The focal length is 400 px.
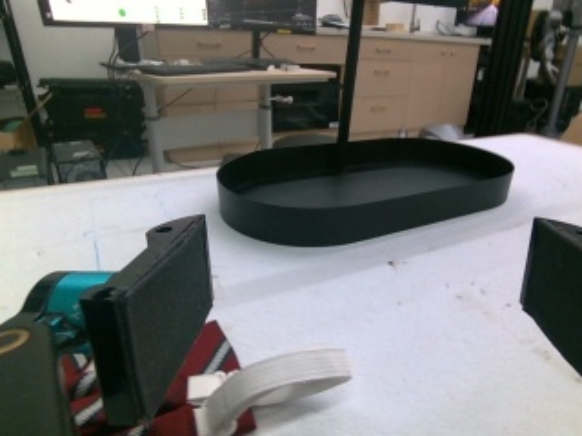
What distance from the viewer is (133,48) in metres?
1.646

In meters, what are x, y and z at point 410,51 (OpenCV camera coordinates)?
(0.941, -1.312, 3.028)

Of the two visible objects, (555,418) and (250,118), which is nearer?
(555,418)

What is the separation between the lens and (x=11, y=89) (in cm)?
249.2

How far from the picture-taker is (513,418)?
0.152 meters

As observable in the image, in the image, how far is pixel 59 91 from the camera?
2.380m

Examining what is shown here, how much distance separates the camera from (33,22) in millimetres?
2520

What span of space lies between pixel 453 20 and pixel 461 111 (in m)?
0.789

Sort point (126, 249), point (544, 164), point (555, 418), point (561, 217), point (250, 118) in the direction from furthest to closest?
1. point (250, 118)
2. point (544, 164)
3. point (561, 217)
4. point (126, 249)
5. point (555, 418)

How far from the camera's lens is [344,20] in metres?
2.912

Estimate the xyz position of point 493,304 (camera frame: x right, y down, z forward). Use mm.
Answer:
(119, 51, 221)

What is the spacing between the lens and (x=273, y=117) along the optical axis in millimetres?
2754

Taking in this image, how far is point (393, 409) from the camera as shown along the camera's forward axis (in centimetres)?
15.8

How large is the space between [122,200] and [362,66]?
9.389 ft

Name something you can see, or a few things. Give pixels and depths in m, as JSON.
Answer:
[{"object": "white strap", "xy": [273, 376], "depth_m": 0.136}, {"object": "cloth", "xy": [215, 355], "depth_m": 0.183}]

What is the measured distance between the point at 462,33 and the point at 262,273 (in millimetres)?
3885

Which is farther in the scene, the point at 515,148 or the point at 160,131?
the point at 160,131

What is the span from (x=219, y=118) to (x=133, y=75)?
544mm
